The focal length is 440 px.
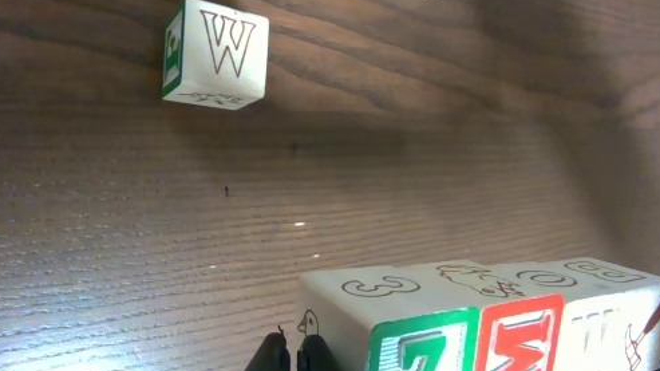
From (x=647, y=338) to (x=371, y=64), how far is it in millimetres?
159

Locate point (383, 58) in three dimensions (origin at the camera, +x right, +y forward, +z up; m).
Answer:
(0.027, 0.230, 0.066)

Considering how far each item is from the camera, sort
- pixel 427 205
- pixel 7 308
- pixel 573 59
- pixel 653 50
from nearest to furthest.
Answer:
pixel 7 308 < pixel 427 205 < pixel 573 59 < pixel 653 50

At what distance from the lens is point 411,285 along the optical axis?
10.2 cm

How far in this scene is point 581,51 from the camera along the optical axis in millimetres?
340

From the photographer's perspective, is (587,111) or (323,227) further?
(587,111)

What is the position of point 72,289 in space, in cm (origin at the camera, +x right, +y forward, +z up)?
(-9.2, 14.8, -3.8)

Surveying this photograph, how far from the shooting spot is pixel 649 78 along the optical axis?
40.6cm

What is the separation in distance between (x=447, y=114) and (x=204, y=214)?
154 mm

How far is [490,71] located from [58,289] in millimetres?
260

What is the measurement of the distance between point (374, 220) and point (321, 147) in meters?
0.05

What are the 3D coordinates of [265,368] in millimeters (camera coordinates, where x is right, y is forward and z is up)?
(-11, 73, -32)

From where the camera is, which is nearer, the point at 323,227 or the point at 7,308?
the point at 7,308

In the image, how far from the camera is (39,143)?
0.14m

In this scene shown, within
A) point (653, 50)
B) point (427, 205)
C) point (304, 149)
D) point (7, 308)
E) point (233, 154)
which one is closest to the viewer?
point (7, 308)

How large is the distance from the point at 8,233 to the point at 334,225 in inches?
5.26

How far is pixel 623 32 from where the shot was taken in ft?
1.24

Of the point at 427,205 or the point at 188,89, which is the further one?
the point at 427,205

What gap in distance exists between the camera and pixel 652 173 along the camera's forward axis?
16.27 inches

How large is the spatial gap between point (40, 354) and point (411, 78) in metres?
0.21

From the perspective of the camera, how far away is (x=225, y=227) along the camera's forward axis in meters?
0.18

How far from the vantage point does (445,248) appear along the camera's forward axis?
0.26 metres

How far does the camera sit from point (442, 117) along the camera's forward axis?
0.839 feet
